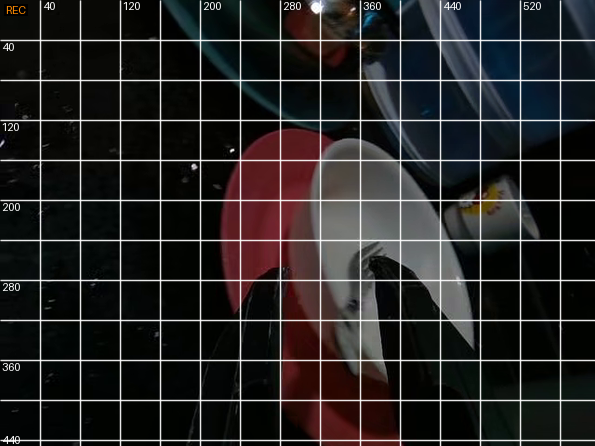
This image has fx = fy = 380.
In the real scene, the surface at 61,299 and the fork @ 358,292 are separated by one hundred forty-nine millimetres, point to point.
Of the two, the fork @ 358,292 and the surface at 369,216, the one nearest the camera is the fork @ 358,292.
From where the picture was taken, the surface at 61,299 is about one hundred forty-seven millimetres away.
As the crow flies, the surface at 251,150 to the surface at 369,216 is ninety-eight millimetres.
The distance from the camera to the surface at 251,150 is two hundred one millimetres.
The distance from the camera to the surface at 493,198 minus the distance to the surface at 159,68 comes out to one hundred ninety-four millimetres.
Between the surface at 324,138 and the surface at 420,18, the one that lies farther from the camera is the surface at 420,18.
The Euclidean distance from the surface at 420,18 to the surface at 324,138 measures two hundred forty-two millimetres.
